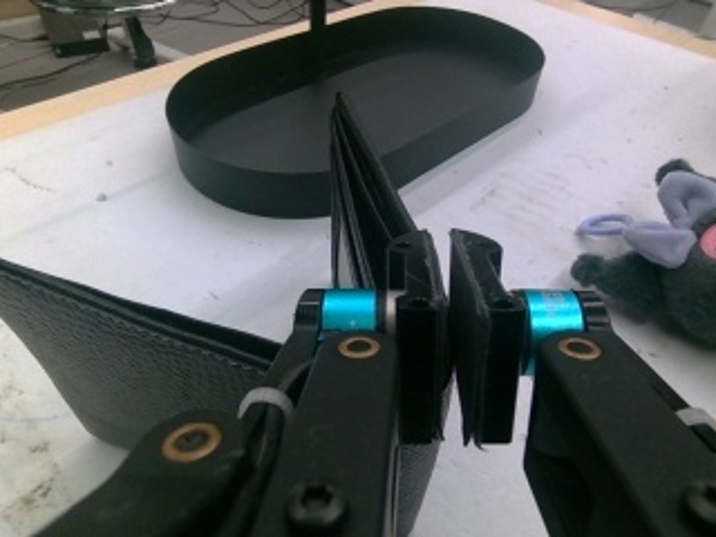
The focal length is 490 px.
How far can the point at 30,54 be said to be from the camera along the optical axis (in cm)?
178.9

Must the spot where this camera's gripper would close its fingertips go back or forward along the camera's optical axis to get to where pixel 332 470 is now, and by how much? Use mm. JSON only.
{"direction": "back", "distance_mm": 60}

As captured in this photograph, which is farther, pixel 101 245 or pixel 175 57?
pixel 175 57

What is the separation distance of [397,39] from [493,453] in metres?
0.37

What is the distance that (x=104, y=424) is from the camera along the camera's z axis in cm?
16.6

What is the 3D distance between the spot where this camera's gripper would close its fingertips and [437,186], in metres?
0.19

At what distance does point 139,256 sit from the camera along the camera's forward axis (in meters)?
0.25

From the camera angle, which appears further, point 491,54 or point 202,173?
point 491,54

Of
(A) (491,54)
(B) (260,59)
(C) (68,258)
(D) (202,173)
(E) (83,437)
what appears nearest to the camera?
(E) (83,437)

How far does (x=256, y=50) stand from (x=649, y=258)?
11.33 inches

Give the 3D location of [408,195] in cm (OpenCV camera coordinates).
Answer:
(3.0, -4.3, 28.5)

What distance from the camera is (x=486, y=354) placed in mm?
79

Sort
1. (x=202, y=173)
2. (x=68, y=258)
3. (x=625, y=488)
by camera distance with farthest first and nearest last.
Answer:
(x=202, y=173), (x=68, y=258), (x=625, y=488)

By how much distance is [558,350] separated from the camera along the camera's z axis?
7.1 centimetres

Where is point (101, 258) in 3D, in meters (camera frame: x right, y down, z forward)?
(-0.124, -0.005, 0.247)

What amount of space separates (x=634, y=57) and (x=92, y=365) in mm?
516

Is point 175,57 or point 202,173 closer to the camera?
point 202,173

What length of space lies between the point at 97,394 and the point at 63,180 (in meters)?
0.20

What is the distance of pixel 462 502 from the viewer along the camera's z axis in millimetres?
167

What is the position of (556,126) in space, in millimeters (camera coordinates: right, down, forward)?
(146, -105, 346)

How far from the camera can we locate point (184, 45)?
193.9 centimetres

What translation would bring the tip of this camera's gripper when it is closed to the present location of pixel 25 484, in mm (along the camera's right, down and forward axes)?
(-131, 66, 60)

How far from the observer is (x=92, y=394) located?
14.1cm

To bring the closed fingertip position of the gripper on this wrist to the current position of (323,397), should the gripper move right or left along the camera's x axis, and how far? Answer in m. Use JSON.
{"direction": "left", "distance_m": 0.023}

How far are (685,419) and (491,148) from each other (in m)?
0.29

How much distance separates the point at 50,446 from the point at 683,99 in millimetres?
482

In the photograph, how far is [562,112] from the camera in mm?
361
